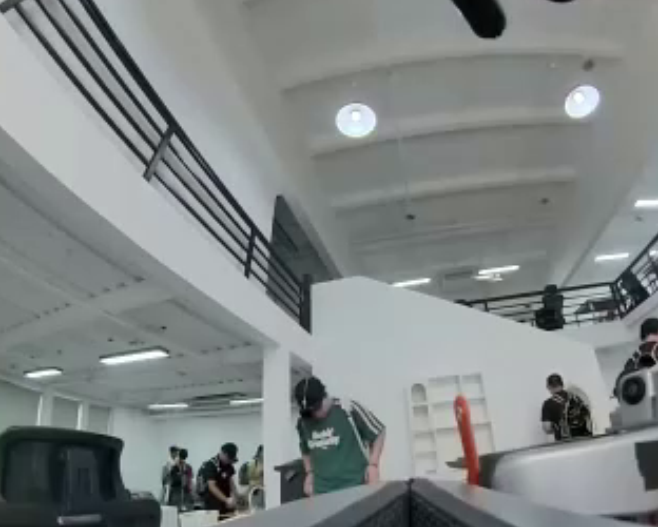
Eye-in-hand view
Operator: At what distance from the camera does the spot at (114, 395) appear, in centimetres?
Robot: 500.6cm
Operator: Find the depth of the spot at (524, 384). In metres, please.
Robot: 3.006m
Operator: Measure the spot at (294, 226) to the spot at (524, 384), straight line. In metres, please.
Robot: 4.126m
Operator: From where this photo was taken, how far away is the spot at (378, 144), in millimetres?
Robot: 4889mm
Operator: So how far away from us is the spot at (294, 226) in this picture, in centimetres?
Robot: 533.0cm
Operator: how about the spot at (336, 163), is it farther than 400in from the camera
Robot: no
